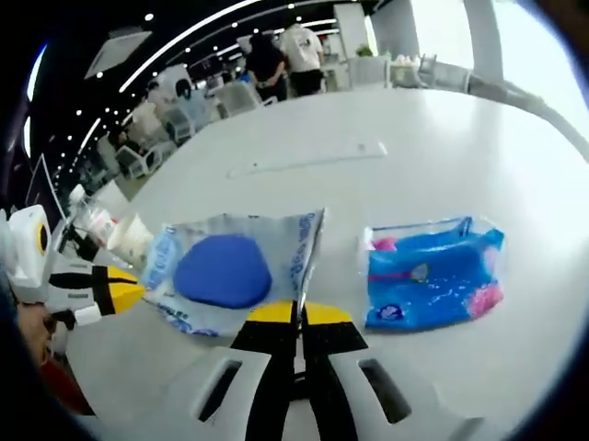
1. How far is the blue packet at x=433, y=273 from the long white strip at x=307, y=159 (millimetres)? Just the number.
261
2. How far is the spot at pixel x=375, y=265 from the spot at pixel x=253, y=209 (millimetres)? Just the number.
186
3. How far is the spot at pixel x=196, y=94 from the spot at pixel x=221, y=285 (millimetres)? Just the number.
2870
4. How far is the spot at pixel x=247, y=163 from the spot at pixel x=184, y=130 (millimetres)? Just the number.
2563
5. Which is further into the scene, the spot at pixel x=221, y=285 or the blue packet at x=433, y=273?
spot at pixel x=221, y=285
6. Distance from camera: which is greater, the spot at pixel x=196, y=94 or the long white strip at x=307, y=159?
spot at pixel x=196, y=94
